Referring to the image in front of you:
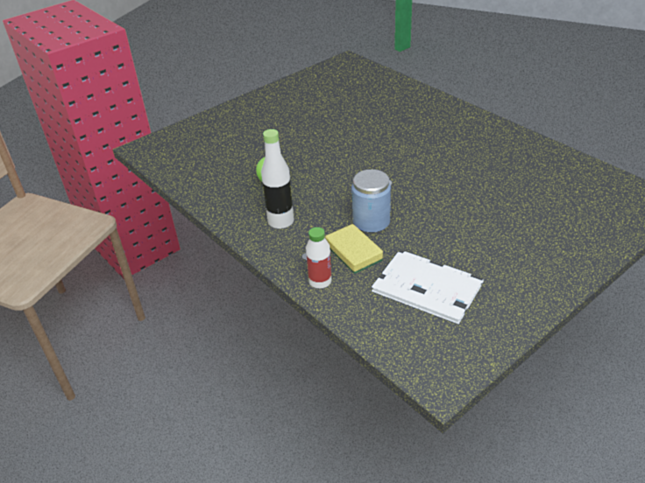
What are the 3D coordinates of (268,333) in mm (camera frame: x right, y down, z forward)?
(-192, 329, 2357)

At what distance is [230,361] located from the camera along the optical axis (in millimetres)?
2269

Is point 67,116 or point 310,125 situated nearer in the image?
point 310,125

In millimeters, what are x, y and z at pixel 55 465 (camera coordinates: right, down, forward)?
(-802, 673, 2002)

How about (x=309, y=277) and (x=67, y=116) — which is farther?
(x=67, y=116)

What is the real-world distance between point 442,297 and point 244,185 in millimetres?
599

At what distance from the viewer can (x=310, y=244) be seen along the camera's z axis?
1.28 metres

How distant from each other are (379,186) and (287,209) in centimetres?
21.9

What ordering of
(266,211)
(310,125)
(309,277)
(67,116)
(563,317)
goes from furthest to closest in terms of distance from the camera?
1. (67,116)
2. (310,125)
3. (266,211)
4. (309,277)
5. (563,317)

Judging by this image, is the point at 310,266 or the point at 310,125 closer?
the point at 310,266

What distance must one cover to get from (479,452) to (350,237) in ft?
3.04

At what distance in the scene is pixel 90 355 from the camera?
232.4 cm

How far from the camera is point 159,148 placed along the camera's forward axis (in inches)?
70.19

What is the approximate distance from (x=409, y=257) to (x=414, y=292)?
104mm

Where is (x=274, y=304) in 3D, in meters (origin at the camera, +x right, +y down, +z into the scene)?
(-0.178, 0.237, 2.465)

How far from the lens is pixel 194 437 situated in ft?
6.72

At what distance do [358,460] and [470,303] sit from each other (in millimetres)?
873

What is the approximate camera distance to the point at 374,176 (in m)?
1.43

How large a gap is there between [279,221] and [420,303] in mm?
389

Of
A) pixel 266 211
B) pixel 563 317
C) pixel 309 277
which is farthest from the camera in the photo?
pixel 266 211

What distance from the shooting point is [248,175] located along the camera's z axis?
1.66 m

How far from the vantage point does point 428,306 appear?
4.167 feet

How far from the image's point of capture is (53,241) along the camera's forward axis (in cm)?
208.4
